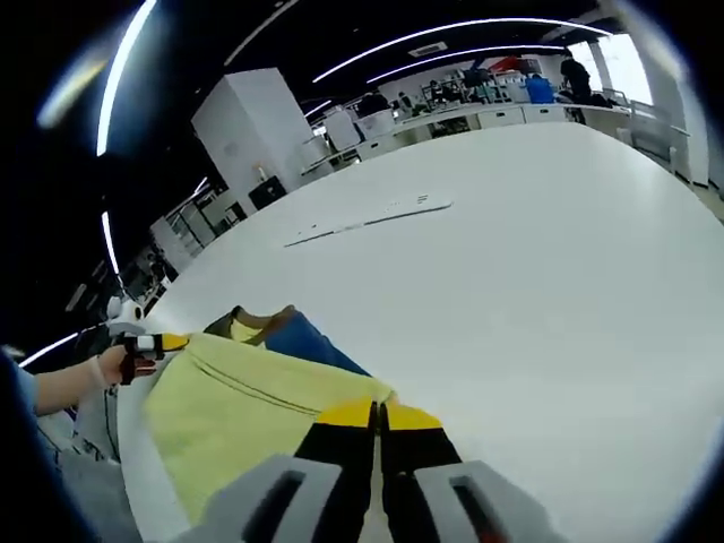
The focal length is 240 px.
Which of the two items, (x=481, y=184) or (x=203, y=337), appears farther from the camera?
(x=481, y=184)

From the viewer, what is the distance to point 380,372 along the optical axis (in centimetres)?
13.7

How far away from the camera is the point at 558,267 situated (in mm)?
130

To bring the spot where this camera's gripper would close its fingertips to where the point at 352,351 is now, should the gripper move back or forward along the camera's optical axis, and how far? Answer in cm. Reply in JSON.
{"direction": "forward", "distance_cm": 3.2}

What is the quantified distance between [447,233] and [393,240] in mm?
60

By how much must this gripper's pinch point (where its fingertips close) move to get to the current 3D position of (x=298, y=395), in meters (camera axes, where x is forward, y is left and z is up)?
(0.003, 0.058, -0.010)

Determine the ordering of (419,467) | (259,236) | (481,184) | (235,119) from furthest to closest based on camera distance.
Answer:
(235,119) → (259,236) → (481,184) → (419,467)

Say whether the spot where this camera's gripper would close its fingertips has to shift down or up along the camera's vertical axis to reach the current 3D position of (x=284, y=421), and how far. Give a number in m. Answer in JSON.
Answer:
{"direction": "down", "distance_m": 0.025}

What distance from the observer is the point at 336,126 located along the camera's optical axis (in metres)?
1.89

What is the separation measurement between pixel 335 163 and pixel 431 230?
2.78 meters

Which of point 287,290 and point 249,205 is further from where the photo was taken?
point 249,205

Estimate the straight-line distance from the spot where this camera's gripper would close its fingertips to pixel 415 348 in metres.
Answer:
0.03

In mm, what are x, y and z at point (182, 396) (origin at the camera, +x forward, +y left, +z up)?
(169, 198, -112)

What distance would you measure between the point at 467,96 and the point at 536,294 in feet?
18.89

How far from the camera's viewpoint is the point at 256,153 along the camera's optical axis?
86.44 inches

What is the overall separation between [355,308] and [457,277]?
0.274 feet

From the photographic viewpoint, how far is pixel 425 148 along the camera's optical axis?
0.58 meters

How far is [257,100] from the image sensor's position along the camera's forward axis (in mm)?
1939

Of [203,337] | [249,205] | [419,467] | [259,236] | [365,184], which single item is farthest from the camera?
[249,205]

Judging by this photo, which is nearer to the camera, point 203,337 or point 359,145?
point 203,337

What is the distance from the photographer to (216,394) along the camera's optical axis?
16.1cm

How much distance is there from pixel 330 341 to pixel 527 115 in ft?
7.26

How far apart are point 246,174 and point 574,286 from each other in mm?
3195

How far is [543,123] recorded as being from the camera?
450mm

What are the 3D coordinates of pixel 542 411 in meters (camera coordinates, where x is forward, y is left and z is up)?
(0.078, -0.077, -0.056)

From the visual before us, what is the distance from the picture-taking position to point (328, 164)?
8.390 ft

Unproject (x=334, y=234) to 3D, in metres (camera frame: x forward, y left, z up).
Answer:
(0.339, 0.058, 0.078)
